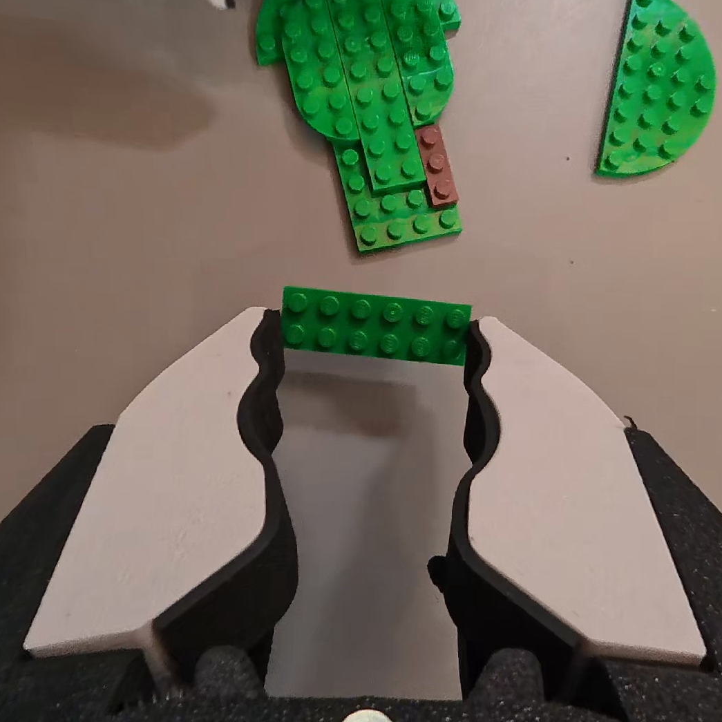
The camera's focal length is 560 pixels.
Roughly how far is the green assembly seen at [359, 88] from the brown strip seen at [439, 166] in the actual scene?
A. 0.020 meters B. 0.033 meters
B

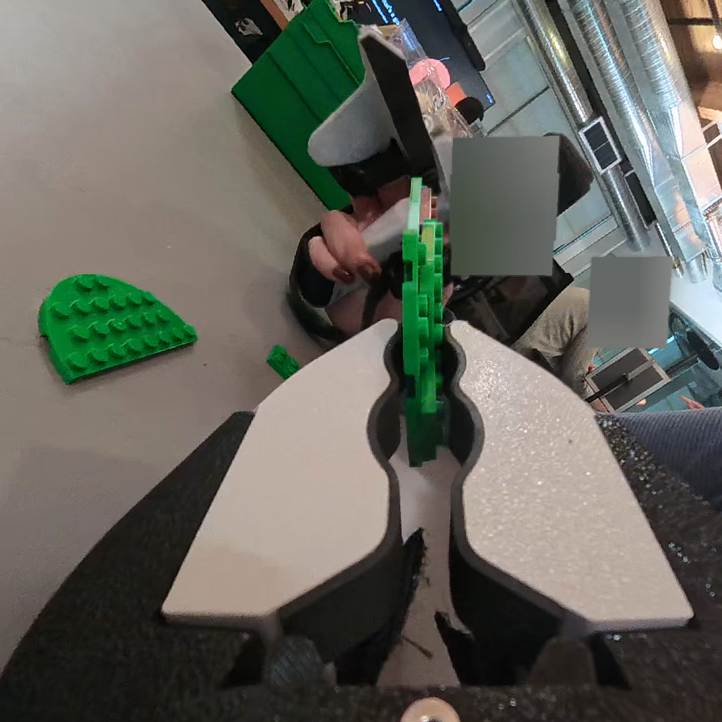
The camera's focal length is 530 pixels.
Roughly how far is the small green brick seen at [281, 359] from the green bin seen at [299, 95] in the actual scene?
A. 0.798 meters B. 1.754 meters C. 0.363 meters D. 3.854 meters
C

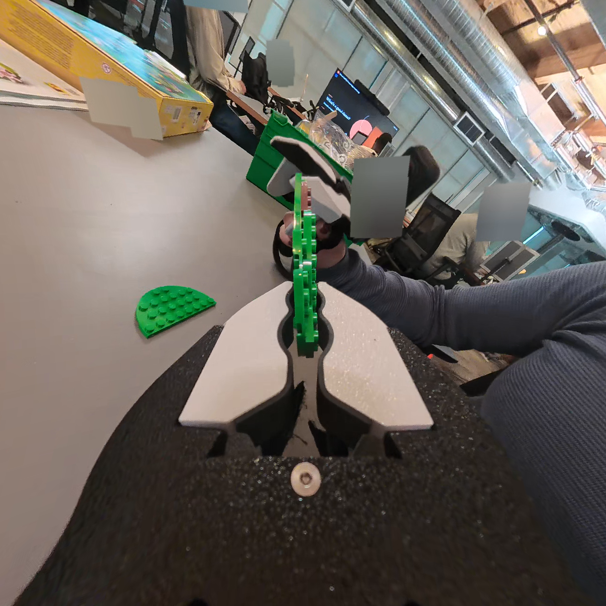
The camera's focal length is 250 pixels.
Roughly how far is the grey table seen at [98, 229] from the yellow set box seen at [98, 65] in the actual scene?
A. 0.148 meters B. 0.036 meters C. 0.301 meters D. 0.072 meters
C

